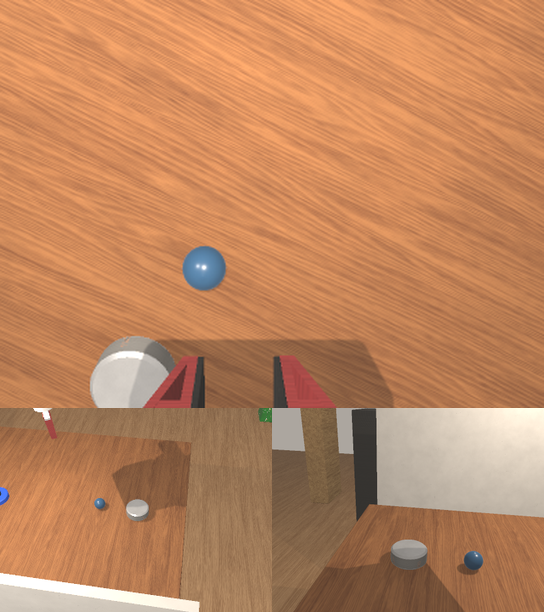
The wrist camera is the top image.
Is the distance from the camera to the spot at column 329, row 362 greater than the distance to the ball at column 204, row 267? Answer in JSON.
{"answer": true}

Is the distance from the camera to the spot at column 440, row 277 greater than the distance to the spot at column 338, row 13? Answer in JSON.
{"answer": true}

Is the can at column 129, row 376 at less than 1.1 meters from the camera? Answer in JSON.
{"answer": true}

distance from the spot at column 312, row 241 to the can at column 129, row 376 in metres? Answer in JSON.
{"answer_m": 0.228}

